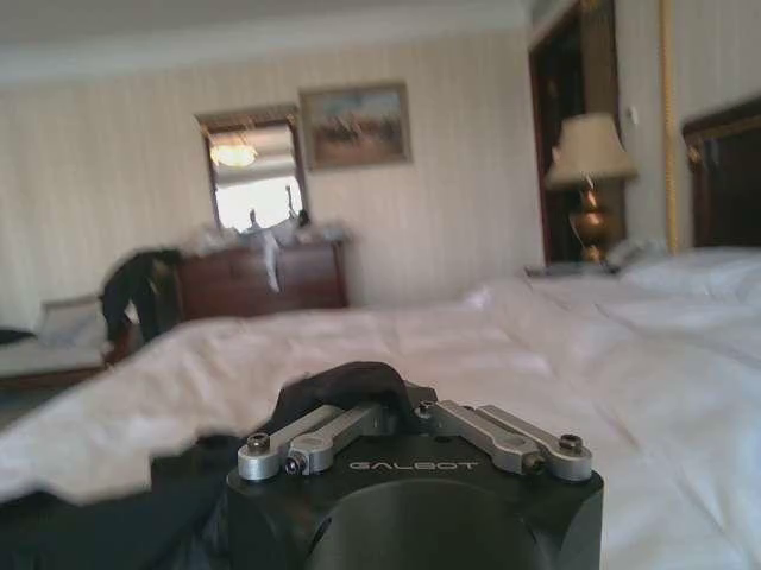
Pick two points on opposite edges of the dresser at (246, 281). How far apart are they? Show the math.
True size ≈ 113.6 cm
Edges: (178, 288), (342, 273)
Size in pixels = sqrt((342 - 178)^2 + (288 - 273)^2) = 165 px
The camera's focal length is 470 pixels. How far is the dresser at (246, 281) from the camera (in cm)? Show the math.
Depth = focal length * true size / size in pixels = 470 * 113.6 / 165 = 323.6 cm
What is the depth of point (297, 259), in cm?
314.8
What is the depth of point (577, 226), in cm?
238.0
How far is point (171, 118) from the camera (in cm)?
347.2
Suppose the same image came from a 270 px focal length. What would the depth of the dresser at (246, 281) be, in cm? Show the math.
Depth = focal length * true size / size in pixels = 270 * 113.6 / 165 = 185.9 cm
